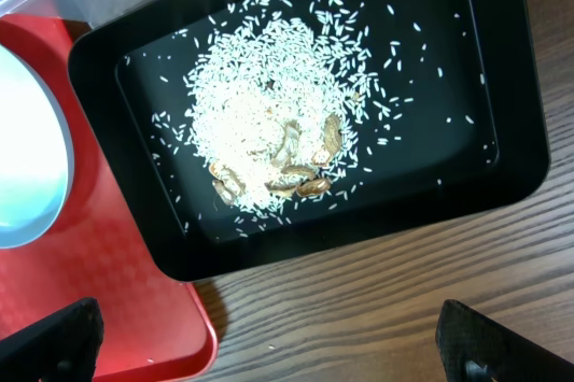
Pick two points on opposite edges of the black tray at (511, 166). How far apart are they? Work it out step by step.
Physical size ≈ 27.3 cm
Edges: (105, 155), (533, 56)
Size in the image = √((533 - 105)² + (155 - 56)²) = 439 px
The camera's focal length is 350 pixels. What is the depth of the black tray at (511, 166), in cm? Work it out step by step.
Distance = focal length × physical size / size in the image = 350 × 27.3 / 439 = 21.8 cm
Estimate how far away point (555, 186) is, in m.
0.240
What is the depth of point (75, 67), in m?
0.233
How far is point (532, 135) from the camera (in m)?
0.208
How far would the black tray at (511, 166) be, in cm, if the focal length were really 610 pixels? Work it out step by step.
Distance = focal length × physical size / size in the image = 610 × 27.3 / 439 = 37.9 cm
